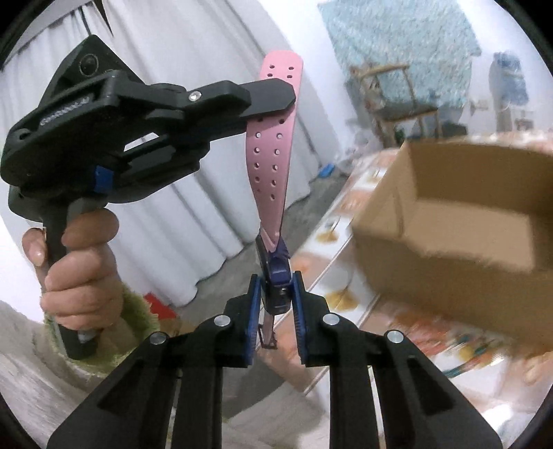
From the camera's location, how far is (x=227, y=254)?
132.4cm

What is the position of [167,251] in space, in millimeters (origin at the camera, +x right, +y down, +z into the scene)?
(-598, 125, 1097)

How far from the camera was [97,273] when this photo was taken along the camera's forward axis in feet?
0.28

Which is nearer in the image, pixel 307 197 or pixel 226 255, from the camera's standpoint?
pixel 226 255

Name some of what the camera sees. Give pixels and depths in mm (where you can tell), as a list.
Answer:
- pink watch strap [271, 162]: 97 mm
- open cardboard box [460, 214]

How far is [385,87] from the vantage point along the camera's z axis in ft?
4.36

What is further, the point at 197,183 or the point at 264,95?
the point at 197,183

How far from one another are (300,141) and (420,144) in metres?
1.49

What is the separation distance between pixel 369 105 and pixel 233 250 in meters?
1.55

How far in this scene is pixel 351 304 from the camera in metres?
0.25

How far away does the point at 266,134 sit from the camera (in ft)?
0.30

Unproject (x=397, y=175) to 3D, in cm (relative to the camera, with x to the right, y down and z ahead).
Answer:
(18.7, -8.2, 27.8)

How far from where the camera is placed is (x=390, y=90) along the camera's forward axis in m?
1.33

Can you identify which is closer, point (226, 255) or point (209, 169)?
point (209, 169)

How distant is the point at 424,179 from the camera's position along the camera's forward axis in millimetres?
310

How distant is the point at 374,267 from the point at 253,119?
0.21 meters

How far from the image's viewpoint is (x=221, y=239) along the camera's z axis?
127.6cm

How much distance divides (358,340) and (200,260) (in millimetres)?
1266
